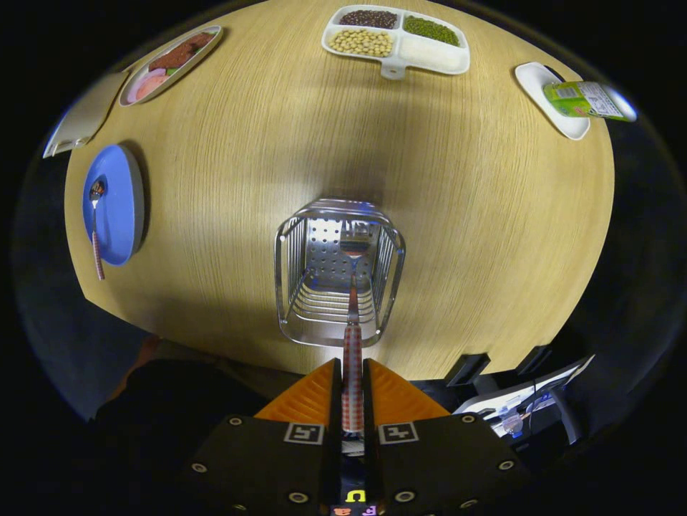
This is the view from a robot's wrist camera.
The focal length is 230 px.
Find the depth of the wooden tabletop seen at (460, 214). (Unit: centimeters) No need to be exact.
20 centimeters.

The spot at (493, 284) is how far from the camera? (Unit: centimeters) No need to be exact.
It's roughly 23 centimeters from the lens.

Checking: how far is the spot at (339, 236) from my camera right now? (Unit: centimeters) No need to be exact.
The spot at (339, 236) sits about 21 centimeters away.

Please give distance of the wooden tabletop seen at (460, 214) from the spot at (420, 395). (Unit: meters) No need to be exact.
It's about 0.18 meters.

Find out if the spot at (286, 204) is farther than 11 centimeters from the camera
Yes

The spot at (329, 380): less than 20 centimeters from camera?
Yes

